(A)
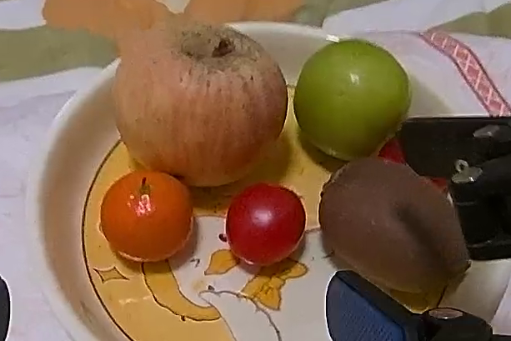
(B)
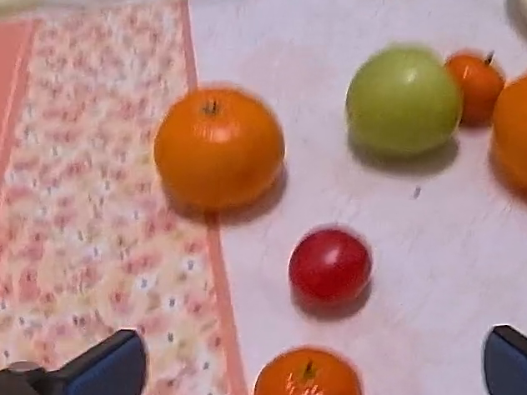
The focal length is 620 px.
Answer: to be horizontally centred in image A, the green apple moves left.
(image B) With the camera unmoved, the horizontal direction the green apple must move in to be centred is left.
